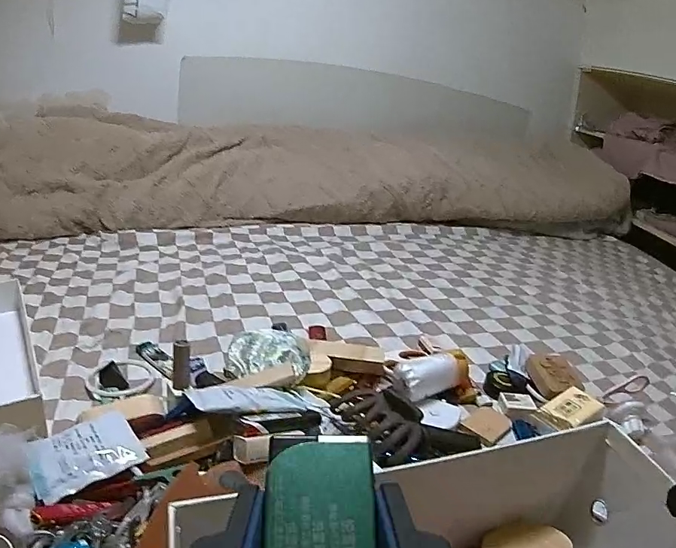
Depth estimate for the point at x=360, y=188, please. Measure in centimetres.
108.7 cm.
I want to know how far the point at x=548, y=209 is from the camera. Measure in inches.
47.6 in.
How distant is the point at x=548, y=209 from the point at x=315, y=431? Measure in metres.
1.089 m.
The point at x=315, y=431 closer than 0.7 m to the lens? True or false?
True.
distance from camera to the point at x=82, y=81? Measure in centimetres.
105.8 cm.
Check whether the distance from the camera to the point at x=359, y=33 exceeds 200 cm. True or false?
False.
